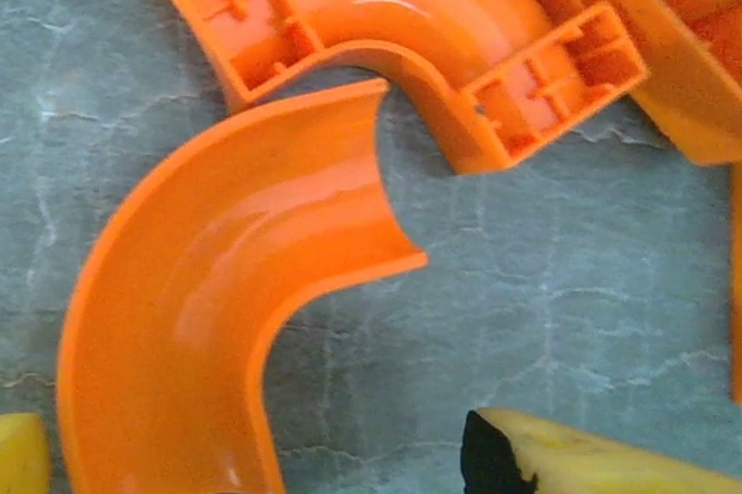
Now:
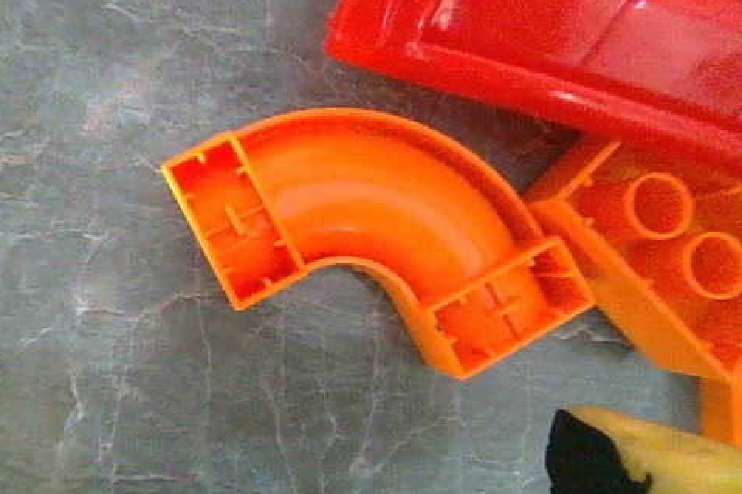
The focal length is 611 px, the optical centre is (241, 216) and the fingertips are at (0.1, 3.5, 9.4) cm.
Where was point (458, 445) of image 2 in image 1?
[481, 259]
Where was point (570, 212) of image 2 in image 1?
out of view
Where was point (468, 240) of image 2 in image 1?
[502, 15]
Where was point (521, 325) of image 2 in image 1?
[567, 106]
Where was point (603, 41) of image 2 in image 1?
out of view
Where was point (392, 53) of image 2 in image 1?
out of view
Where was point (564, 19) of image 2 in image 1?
out of view
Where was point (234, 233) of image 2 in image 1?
[235, 11]
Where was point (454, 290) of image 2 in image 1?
[493, 68]
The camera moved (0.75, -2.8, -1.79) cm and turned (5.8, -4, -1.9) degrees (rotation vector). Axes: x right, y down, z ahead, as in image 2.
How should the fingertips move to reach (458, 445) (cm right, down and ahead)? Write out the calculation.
Match in image 1: (481, 259)
Lens distortion: small
Corrected for the turn = (481, 259) rotated by (-5.8, 4, 1.9) degrees = (533, 333)
Shift in y = 333 - 445 = -112 px
Pixels from centre = 333 - 216 = 117 px
Depth = (focal length · move down - pixels from centre · move ahead) / shift = (611 · (-2.8) - 117 · (-1.79)) / (-112) = (-1710.8 - (-209.43)) / (-112) = -1501.37 / (-112) = 13.4 cm
Right of the camera = (x - centre x) · depth / focal length = (458 - 241) · 13.4 / 611 = 4.8 cm
Down from the camera = (y - centre y) · depth / focal length = (445 - 216) · 13.4 / 611 = 5.0 cm
From the fingertips = (right, down, depth) - fingertips = (4.8, 5.0, 13.4) - (0.1, 3.5, 9.4) = (4.7, 1.5, 4.0) cm
Would closing now pinch that exact spot? no
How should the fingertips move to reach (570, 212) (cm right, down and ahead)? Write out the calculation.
Match in image 1: out of view, so can't triangulate
Depth by eye ≈ 11.5 cm
Right of the camera = (x - centre x) · depth / focal length = (570 - 241) · 11.5 / 611 = 6.2 cm
Down from the camera = (y - centre y) · depth / focal length = (212 - 216) · 11.5 / 611 = -0.1 cm
From the fingertips = (right, down, depth) - fingertips = (6.2, -0.1, 11.5) - (0.1, 3.5, 9.4) = (6.1, -3.6, 2.1) cm
Would closing now pinch that exact spot? no
